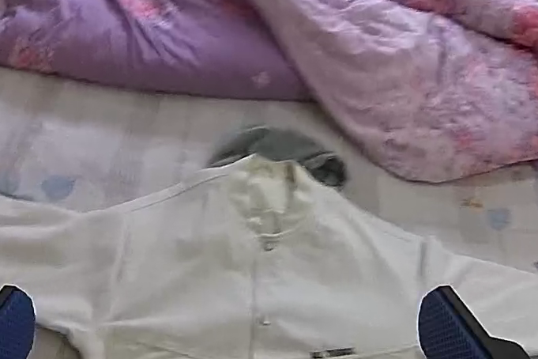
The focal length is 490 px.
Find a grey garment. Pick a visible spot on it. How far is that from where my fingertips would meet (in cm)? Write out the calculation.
Where the fingertips would meet: at (225, 281), depth ≈ 13.1 cm
Grey garment: at (280, 145), depth ≈ 88.7 cm
Forward = object depth - fingertip depth = 88.7 - 13.1 = 75.6 cm
Right of the fingertips ≈ 10.0 cm
Down from the fingertips ≈ -5.2 cm
Total distance = sqrt(forward^2 + right^2 + down^2) = sqrt(75.6^2 + 10.0^2 + (-5.2)^2) = 76.4 cm
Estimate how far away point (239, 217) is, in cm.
76.5
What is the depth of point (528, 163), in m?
0.958
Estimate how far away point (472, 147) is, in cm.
87.0
